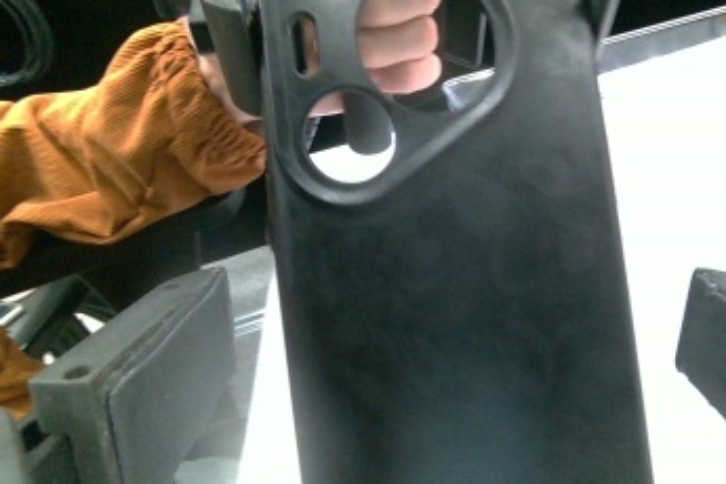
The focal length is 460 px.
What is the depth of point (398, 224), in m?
0.075
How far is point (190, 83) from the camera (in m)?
0.260
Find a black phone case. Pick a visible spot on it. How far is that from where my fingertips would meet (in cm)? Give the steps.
Where the fingertips would meet: at (447, 278), depth ≈ 11.2 cm
Black phone case: at (459, 344), depth ≈ 7.7 cm
Forward = object depth - fingertip depth = 7.7 - 11.2 = -3.5 cm
Right of the fingertips ≈ -0.1 cm
Down from the fingertips ≈ 0.9 cm
Total distance = sqrt(forward^2 + right^2 + down^2) = sqrt((-3.5)^2 + (-0.1)^2 + 0.9^2) = 3.6 cm
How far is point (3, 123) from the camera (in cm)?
29.6
